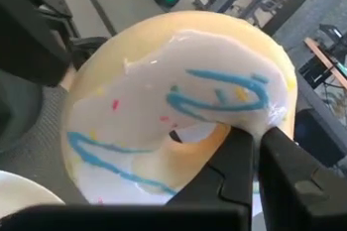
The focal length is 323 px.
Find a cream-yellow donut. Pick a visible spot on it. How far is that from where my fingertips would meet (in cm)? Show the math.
Where the fingertips would meet: pixel (249, 142), depth: about 10.9 cm
Cream-yellow donut: pixel (177, 122), depth: about 10.2 cm
Forward = object depth - fingertip depth = 10.2 - 10.9 = -0.7 cm
Right of the fingertips: about -2.3 cm
Down from the fingertips: about -0.8 cm
Total distance = sqrt(forward^2 + right^2 + down^2) = sqrt((-0.7)^2 + (-2.3)^2 + (-0.8)^2) = 2.5 cm
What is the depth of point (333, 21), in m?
3.670
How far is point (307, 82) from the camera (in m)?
3.479
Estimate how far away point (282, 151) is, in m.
0.082
